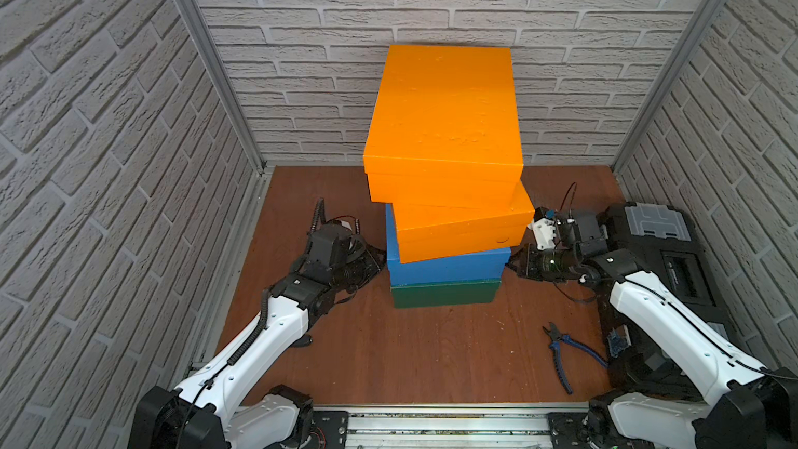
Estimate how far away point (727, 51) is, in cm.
82.8
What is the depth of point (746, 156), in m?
0.78
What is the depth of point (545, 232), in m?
0.76
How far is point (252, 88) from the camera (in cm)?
105.1
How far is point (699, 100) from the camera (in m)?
0.91
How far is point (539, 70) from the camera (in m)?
1.02
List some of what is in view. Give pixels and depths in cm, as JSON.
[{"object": "blue handled pliers", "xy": [556, 337], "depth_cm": 87.2}]
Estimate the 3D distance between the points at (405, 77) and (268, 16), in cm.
43.7
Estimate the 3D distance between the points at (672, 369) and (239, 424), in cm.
72.2
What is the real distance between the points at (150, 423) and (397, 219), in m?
0.41
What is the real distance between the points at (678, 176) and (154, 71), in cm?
125.4
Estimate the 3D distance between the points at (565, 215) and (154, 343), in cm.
86.3
